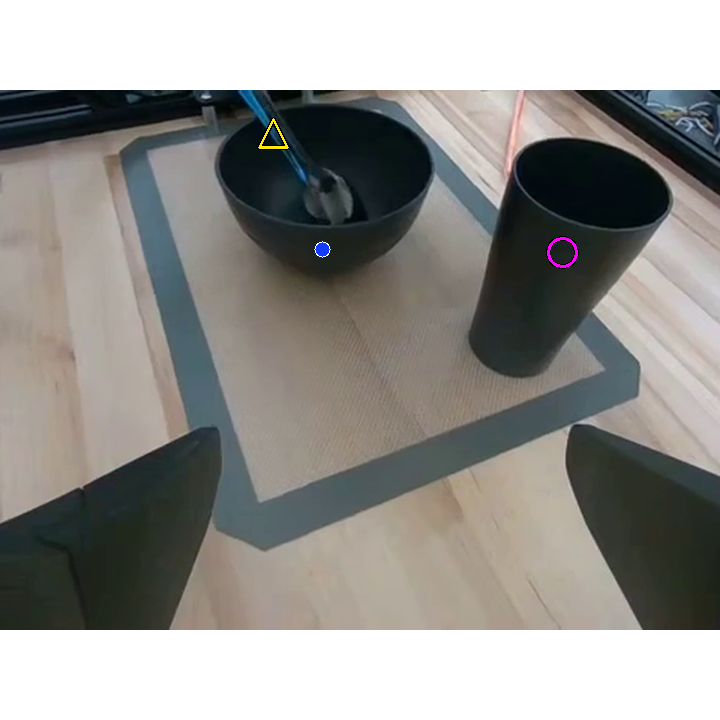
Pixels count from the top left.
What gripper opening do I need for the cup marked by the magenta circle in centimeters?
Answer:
7.1 cm
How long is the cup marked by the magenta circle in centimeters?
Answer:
14.1 cm
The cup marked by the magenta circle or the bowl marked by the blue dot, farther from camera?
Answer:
the bowl
